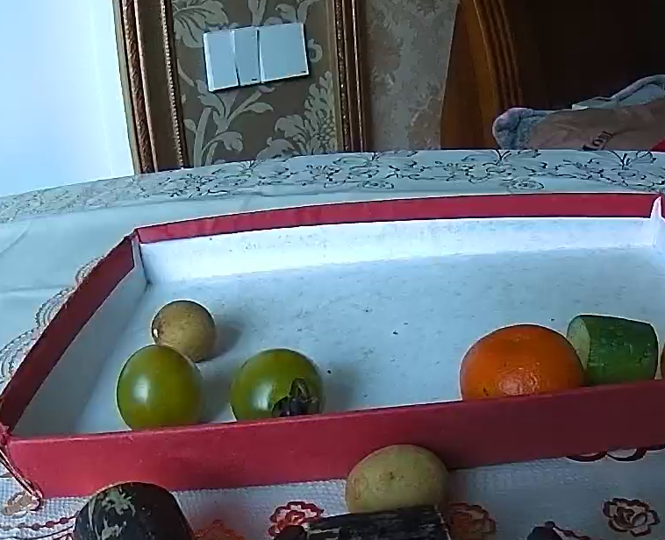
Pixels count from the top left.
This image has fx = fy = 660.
How far away does the spot at pixel (77, 124) sit from the point where this was shot in inches? Digits only.
34.7
Can you tell if the spot at pixel (442, 315) is closer to the camera than the spot at pixel (359, 415)? Write 1 for yes and 0 for no.
0
So how much further back is the spot at pixel (611, 106) than the spot at pixel (637, 457), then in inches? Digits only.
44.5
What distance is the spot at pixel (74, 486) from the camera at in inches? Digits only.
8.2
How far off is the spot at pixel (468, 508) from whoever took this picture in inches? Digits only.
7.6
Now find how far the spot at pixel (468, 508) is from the spot at pixel (442, 315). Answer in inches. Digits only.
5.1
